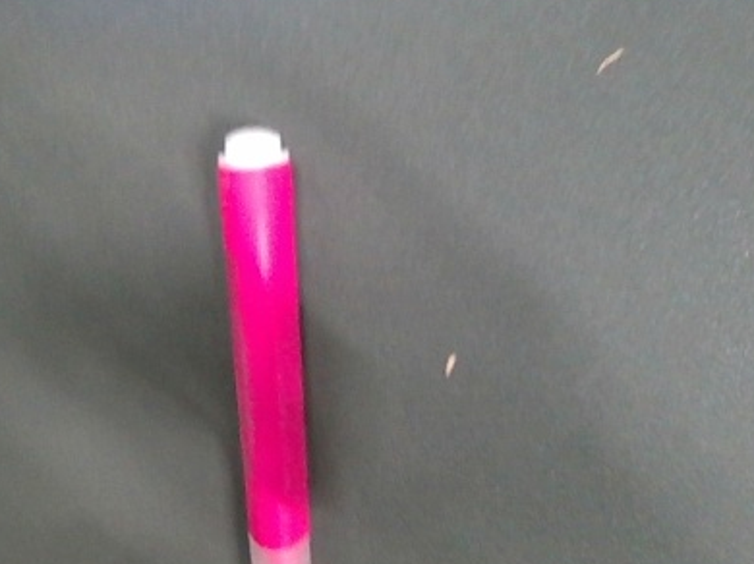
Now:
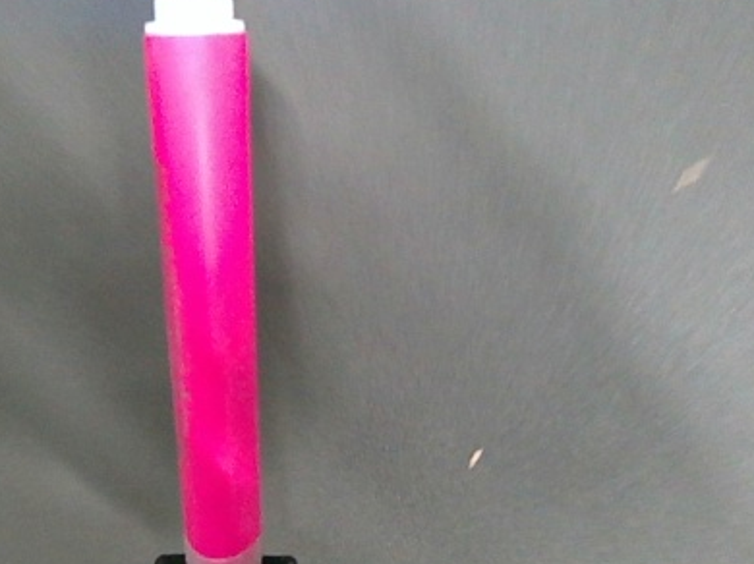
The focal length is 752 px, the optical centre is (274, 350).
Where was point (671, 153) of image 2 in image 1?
[589, 39]
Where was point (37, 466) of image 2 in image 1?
[29, 427]
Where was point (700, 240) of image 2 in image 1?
[630, 119]
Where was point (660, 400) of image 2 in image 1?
[618, 285]
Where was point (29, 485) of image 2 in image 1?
[23, 449]
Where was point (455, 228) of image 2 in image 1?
[400, 136]
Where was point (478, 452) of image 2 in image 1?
[453, 360]
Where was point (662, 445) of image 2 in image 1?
[628, 330]
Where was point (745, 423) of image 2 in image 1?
[703, 299]
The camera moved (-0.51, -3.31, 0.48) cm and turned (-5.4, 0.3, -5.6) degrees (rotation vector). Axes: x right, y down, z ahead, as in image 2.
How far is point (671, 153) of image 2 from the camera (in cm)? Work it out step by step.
Match in image 1: (589, 39)
Lens distortion: small
Without the rotation = (589, 39) rotated by (5.4, -0.3, 5.6) degrees = (631, -13)
Shift in y = -13 - 153 = -166 px
Pixels from centre = -13 - 350 = -363 px
Depth = (focal length × move down - pixels from centre × move ahead) / shift = (752 × (-3.31) - (-363) × 0.48) / (-166) = (-2489.12 - (-174.24)) / (-166) = -2314.88 / (-166) = 13.9 cm
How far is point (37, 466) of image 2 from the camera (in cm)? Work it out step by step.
Match in image 1: (29, 427)
Lens distortion: small
Without the rotation = (29, 427) rotated by (5.4, -0.3, 5.6) degrees = (23, 332)
Shift in y = 332 - 466 = -134 px
Pixels from centre = 332 - 350 = -18 px
Depth = (focal length × move down - pixels from centre × move ahead) / shift = (752 × (-3.31) - (-18) × 0.48) / (-134) = (-2489.12 - (-8.64)) / (-134) = -2480.48 / (-134) = 18.5 cm
